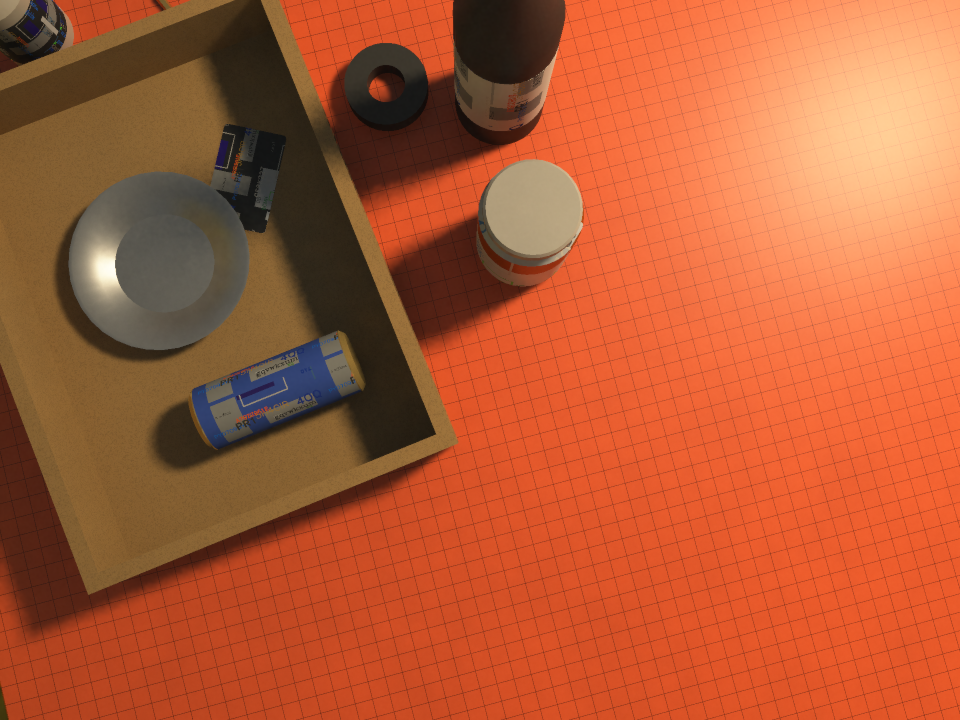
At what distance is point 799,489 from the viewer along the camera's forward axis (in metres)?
0.819

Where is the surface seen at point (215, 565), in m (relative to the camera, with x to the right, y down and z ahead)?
(-0.220, 0.171, 0.807)

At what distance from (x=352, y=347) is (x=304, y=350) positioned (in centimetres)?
4.9

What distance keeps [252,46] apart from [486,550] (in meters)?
0.473

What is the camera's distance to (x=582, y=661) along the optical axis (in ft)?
2.648

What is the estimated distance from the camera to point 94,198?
82.3cm

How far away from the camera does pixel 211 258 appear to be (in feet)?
2.680

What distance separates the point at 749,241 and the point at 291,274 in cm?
39.1

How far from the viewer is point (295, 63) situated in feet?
2.492

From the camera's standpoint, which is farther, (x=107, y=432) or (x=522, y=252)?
(x=107, y=432)

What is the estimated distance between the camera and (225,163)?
826 mm

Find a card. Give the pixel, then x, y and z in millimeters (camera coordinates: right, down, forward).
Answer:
(248,173), at (-197, -158, 825)

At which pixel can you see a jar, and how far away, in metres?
(528, 222), 0.698 metres

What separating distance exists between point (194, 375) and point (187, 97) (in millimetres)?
238

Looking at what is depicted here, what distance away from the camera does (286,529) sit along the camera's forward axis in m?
0.810

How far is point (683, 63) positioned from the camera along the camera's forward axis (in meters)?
0.842

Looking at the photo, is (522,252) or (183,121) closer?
(522,252)

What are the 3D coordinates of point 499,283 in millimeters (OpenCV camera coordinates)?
(17, -65, 827)
